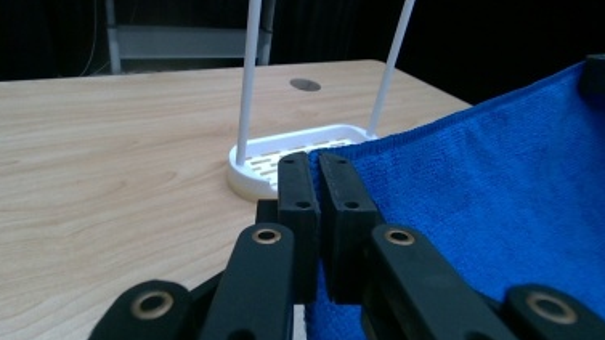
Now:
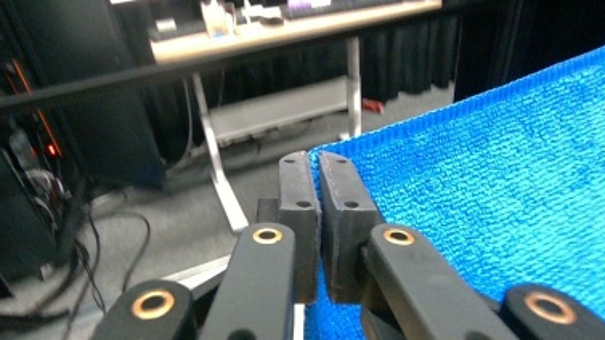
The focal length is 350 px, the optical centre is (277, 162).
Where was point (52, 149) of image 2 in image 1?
out of view
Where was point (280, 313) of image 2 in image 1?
on the gripper
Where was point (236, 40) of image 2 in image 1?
out of view
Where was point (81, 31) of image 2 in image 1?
out of view
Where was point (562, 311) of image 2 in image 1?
on the gripper
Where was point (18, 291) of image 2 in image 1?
out of view
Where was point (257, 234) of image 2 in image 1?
on the gripper
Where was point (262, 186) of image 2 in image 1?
hidden
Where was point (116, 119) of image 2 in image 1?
[6, 0]
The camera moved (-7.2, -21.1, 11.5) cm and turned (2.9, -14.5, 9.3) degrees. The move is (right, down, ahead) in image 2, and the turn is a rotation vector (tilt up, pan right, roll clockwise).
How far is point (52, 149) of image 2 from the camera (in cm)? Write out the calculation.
In image 1: out of view, so can't triangulate
Depth by eye: about 161.1 cm
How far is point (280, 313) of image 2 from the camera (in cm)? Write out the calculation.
In image 1: it moves with the camera, so can't triangulate
Depth by eye: about 5.1 cm
